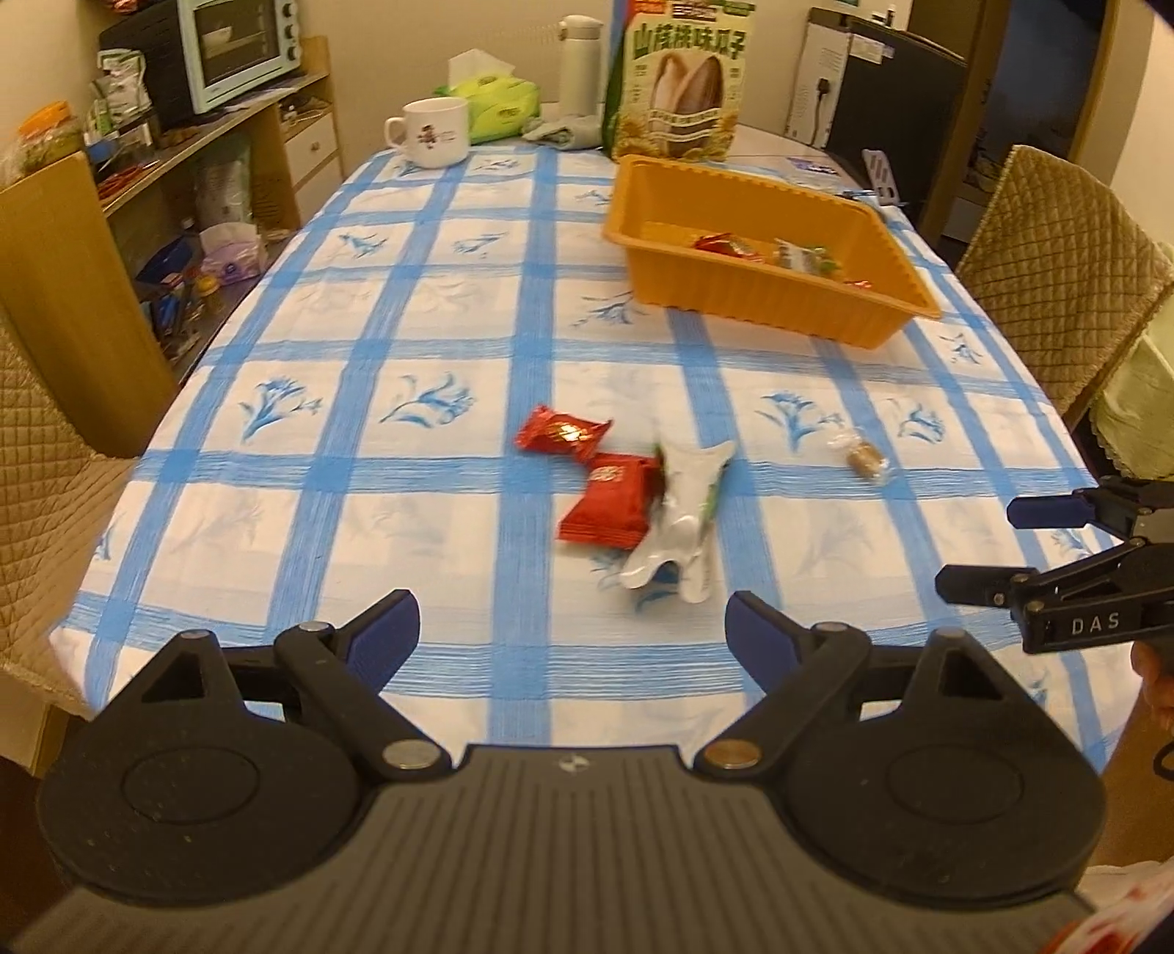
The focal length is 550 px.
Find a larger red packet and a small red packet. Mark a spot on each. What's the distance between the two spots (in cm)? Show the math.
Larger red packet: at (608, 503), depth ≈ 27.0 cm
Small red packet: at (560, 434), depth ≈ 30.6 cm
Gap in the image plane ≈ 4.4 cm
Depth gap = 30.6 − 27.0 = 3.6 cm
Straight-line distance = √(gap in the image plane² + depth gap²) = √(4.4² + 3.6²) = 5.7 cm
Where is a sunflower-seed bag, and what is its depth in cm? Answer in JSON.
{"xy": [678, 80], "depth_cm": 56.3}
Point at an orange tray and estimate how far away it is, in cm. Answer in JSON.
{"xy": [763, 301], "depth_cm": 39.0}
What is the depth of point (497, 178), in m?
0.590
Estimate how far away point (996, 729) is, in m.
0.052
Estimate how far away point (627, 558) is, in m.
0.276
